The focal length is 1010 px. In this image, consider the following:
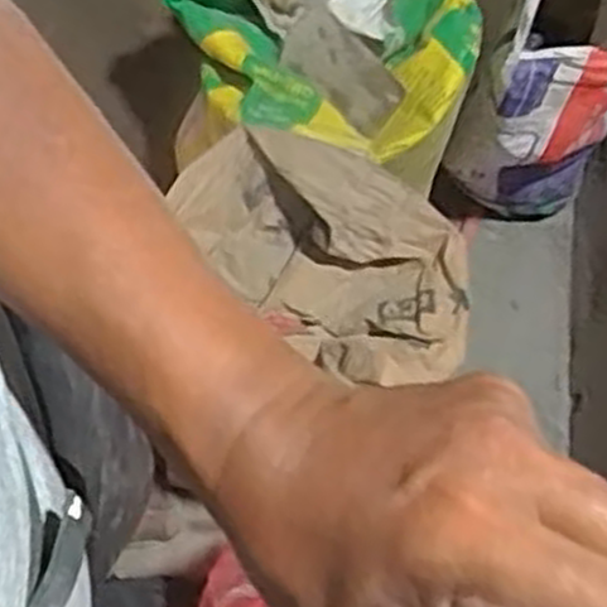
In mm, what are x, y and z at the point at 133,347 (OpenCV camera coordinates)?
(-54, 14, 316)

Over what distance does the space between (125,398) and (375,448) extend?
8.2cm

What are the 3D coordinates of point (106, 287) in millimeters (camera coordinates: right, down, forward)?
(-63, -5, 317)

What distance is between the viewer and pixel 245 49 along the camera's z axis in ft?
3.404

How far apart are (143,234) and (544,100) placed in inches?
30.24

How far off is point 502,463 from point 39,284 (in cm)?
15.4

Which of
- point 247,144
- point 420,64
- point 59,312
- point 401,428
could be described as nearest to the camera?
point 401,428

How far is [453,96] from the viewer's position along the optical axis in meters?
1.040

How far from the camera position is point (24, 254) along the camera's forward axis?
1.056 feet

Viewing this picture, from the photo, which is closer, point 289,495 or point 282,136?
point 289,495

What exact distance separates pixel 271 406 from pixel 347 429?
0.026 m

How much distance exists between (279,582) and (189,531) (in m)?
1.012

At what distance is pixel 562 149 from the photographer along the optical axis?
108.6cm

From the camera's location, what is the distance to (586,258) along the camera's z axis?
1.376m

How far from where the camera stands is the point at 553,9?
126.4cm

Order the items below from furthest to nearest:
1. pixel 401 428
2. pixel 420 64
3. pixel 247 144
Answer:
pixel 420 64 > pixel 247 144 > pixel 401 428

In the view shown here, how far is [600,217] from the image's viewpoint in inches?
51.68

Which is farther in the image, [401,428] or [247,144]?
[247,144]

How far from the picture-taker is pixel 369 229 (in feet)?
3.119

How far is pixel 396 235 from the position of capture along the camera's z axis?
960mm

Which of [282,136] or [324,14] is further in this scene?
[324,14]

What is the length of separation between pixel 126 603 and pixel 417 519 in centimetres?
87.2

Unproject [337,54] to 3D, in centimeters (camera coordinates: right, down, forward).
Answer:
(3.5, -25.9, 105.5)
